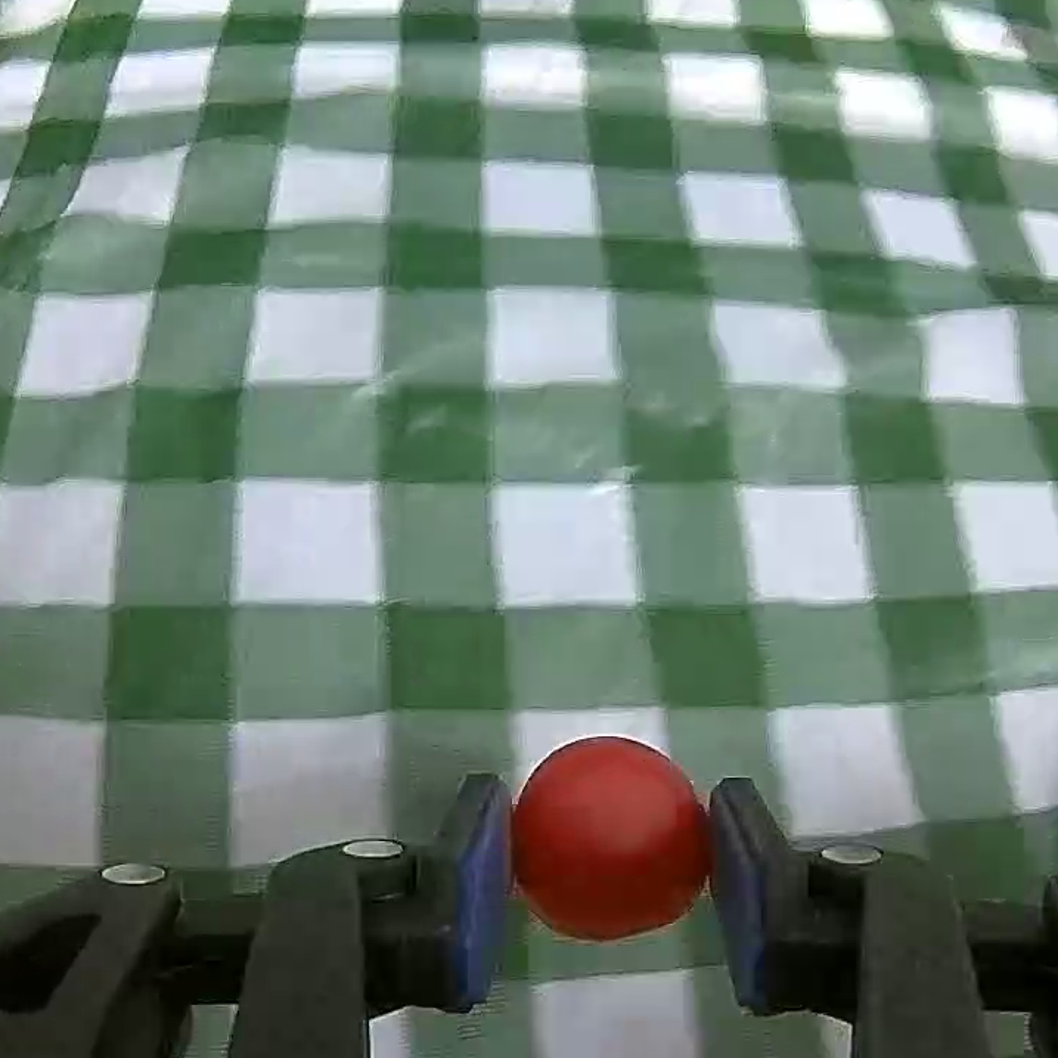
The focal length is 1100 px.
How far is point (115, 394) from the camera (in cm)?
25.3
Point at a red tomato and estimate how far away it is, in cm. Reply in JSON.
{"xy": [610, 828], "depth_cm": 14.3}
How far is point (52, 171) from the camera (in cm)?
28.9
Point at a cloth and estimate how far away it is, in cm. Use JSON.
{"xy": [740, 163], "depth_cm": 34.2}
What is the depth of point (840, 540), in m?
0.28
